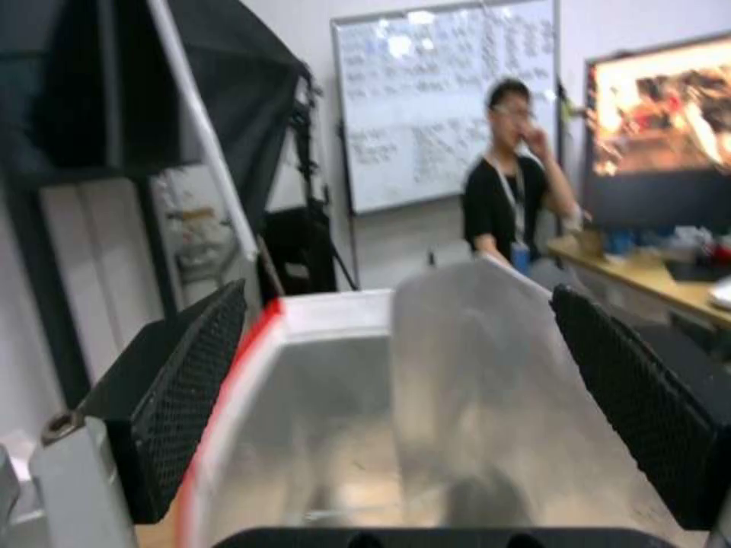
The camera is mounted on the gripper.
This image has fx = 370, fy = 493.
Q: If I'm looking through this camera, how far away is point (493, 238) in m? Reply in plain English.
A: From the viewpoint of this photo, point (493, 238) is 1.68 m away.
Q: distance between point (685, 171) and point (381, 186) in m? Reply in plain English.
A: The vector from point (685, 171) to point (381, 186) has a length of 1.62 m.
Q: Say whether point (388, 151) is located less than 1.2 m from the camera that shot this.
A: no
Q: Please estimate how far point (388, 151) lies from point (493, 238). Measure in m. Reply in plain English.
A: From point (388, 151) to point (493, 238) it is 0.94 m.
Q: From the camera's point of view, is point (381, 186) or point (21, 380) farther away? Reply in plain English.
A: Between point (21, 380) and point (381, 186), the object deeper in the scene is point (381, 186).
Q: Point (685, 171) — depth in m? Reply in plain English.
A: In this image, the depth of point (685, 171) is roughly 1.00 m.
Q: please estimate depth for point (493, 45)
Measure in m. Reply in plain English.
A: From the viewpoint of this photo, point (493, 45) is 2.34 m away.
